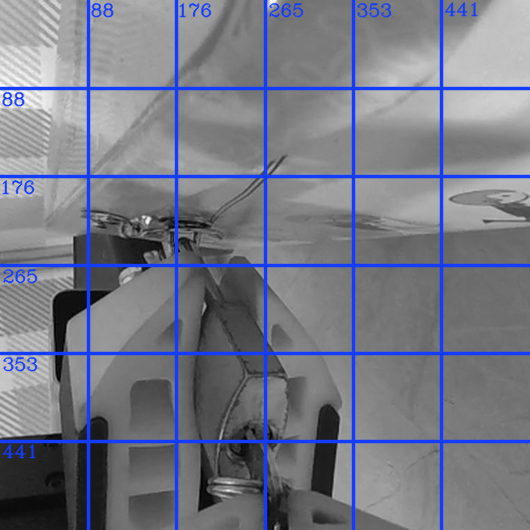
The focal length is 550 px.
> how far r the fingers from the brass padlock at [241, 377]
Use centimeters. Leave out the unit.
2.5
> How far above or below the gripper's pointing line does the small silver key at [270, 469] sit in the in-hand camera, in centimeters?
1.0 up
